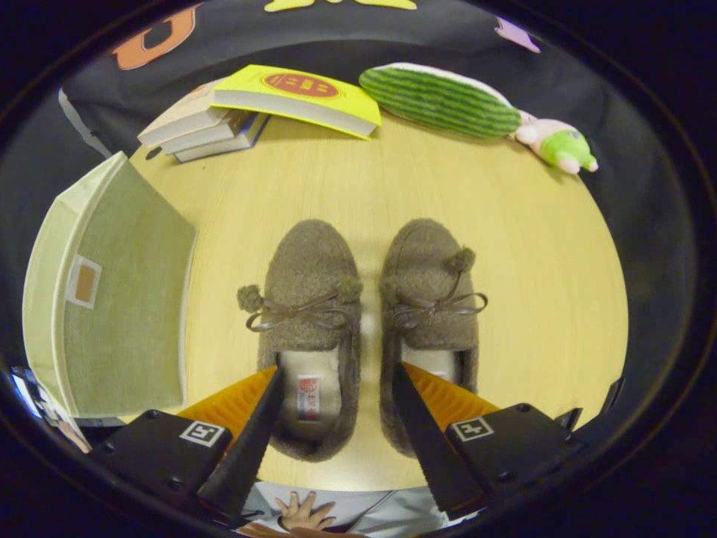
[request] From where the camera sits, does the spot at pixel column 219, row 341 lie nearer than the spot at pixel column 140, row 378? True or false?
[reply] false
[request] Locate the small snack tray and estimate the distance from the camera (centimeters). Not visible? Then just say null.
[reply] null
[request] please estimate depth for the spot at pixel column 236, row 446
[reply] about 5.6 cm
